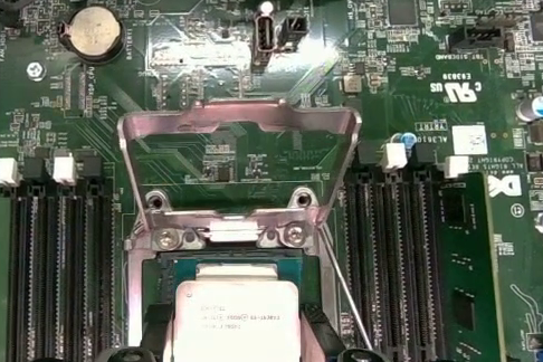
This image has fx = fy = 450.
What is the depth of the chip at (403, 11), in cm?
18.6
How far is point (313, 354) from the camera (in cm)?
12.8
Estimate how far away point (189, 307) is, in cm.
15.0
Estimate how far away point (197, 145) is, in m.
0.170
